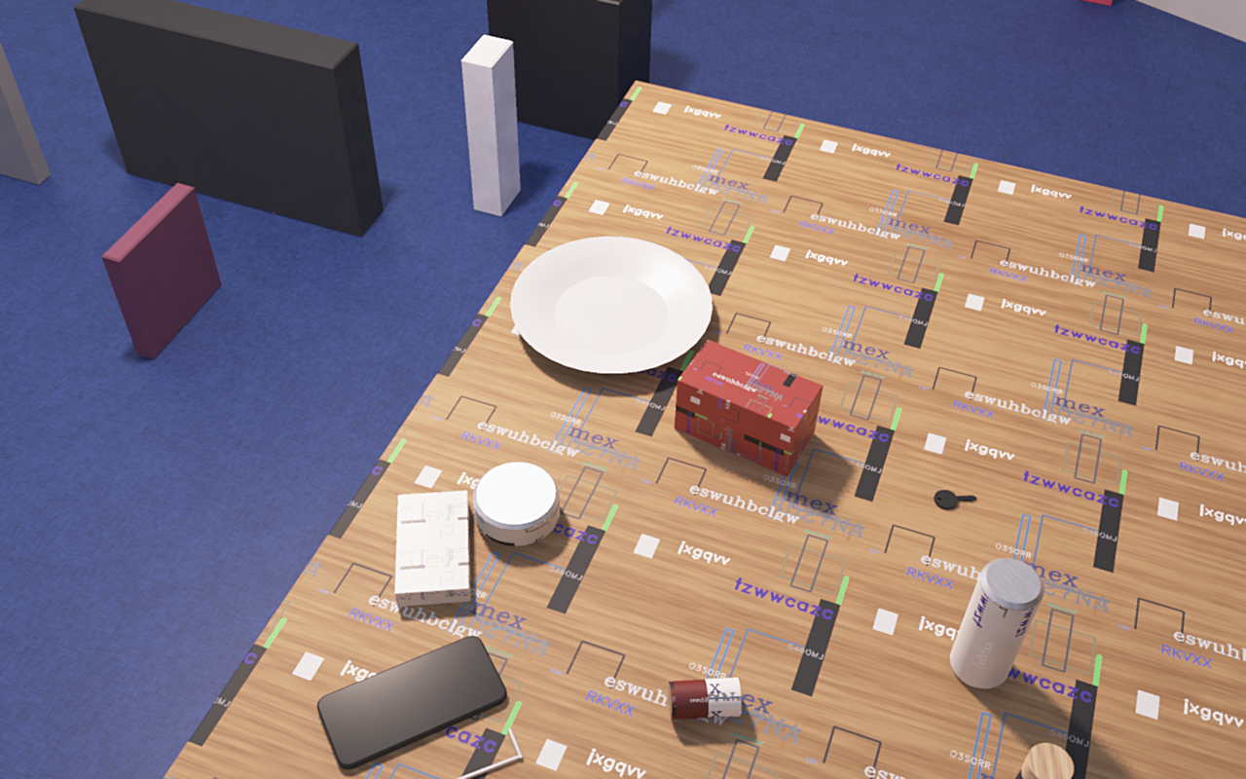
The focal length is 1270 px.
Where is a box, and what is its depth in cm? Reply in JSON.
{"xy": [747, 407], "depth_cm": 127.7}
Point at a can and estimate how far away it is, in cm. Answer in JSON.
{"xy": [516, 503], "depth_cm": 123.8}
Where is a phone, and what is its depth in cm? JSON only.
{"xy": [410, 701], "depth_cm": 111.8}
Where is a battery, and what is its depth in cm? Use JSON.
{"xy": [704, 698], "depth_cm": 109.9}
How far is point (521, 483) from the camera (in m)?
1.256
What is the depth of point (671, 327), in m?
1.456
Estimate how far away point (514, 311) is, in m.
1.445
